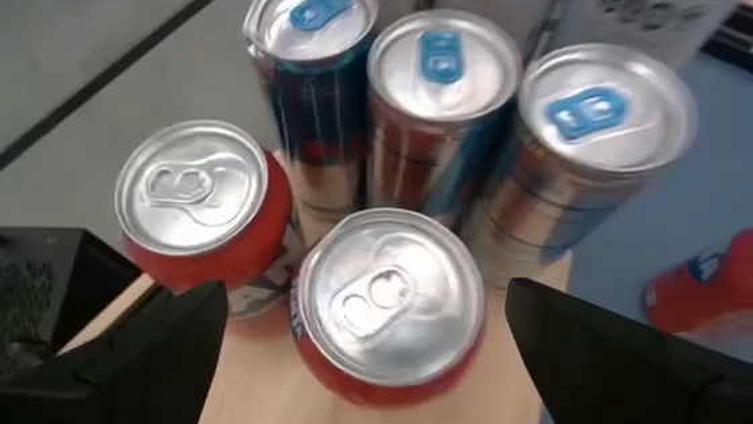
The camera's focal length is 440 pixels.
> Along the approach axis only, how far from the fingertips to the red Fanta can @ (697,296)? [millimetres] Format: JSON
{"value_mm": 188}
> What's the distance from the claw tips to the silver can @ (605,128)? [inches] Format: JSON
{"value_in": 3.7}
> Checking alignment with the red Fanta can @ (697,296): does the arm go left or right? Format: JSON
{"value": "right"}
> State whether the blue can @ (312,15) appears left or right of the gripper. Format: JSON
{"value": "left"}
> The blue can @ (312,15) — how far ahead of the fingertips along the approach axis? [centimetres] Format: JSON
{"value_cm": 8.3}
